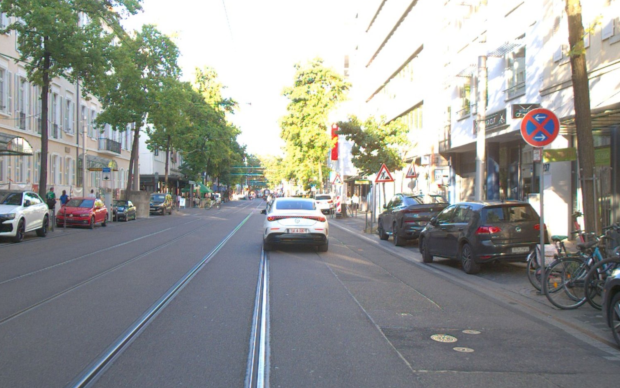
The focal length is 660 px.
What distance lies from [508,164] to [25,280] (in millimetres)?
22060

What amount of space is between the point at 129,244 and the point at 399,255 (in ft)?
27.1

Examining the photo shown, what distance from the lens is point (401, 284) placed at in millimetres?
11594

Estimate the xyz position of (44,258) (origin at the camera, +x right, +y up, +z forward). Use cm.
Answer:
(-639, -147, 1575)

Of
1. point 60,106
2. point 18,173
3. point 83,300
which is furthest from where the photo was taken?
point 60,106

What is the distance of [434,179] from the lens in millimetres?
36518

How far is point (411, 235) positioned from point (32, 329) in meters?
15.5

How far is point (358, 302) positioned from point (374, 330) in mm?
1960

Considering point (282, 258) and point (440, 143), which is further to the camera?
point (440, 143)

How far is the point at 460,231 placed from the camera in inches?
574

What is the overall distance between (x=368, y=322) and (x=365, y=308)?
1134mm

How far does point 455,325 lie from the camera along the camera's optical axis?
315 inches

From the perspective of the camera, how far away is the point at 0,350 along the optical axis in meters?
6.30

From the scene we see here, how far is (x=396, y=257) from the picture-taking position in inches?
675

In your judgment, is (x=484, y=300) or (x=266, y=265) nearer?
(x=484, y=300)

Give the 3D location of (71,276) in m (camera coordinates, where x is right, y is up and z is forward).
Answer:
(-4.49, -1.48, 12.32)

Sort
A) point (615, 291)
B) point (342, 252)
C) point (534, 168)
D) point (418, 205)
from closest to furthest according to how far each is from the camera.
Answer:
point (615, 291)
point (342, 252)
point (418, 205)
point (534, 168)

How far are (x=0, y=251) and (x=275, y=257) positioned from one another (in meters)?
7.99

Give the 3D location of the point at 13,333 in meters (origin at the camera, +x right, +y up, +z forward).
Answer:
(-3.27, -1.46, 7.19)

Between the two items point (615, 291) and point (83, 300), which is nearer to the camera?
point (615, 291)

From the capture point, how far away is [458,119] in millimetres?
31539

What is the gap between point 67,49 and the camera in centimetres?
2598

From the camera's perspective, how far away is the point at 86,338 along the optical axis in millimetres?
6926
